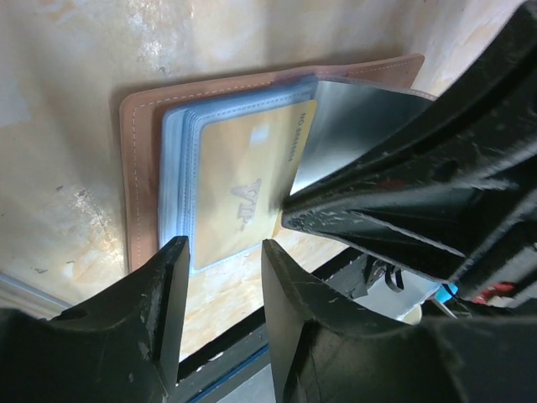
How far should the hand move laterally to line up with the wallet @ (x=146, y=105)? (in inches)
Left: 1 inch
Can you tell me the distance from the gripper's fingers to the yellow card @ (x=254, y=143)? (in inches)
2 inches
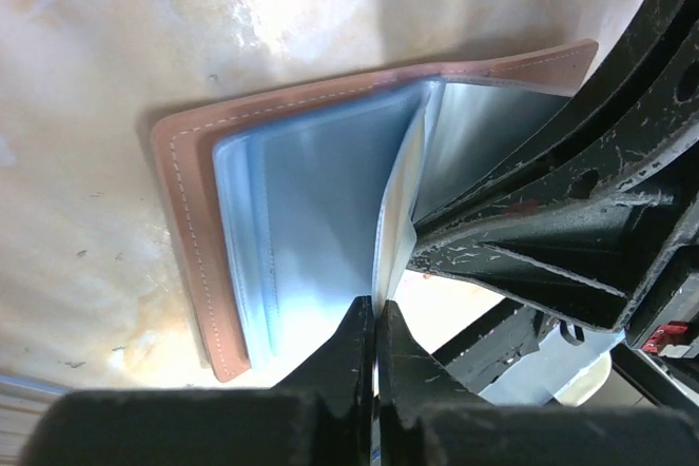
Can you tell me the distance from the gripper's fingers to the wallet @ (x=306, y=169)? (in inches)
2 inches
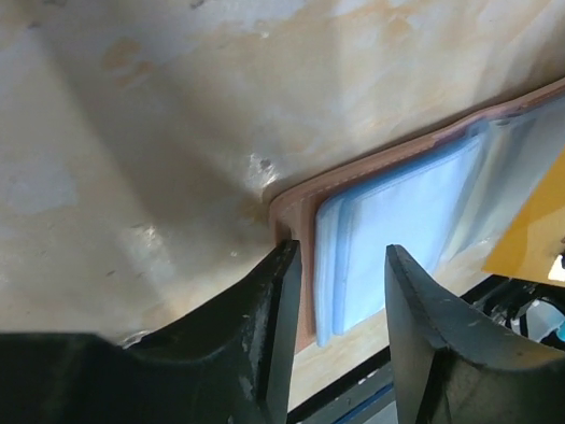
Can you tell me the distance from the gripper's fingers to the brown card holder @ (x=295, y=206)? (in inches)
1 inch
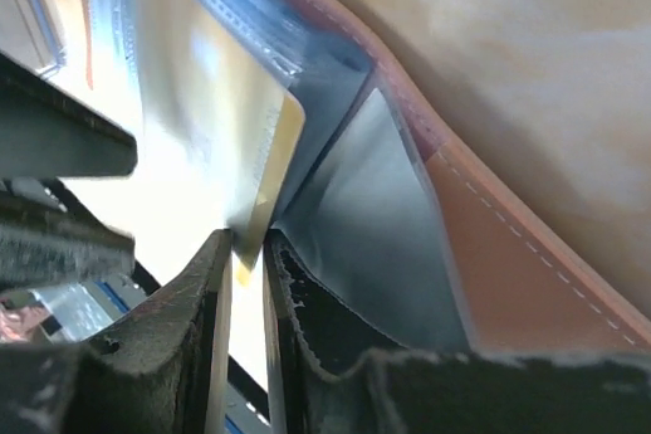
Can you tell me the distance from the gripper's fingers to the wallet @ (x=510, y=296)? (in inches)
3 inches
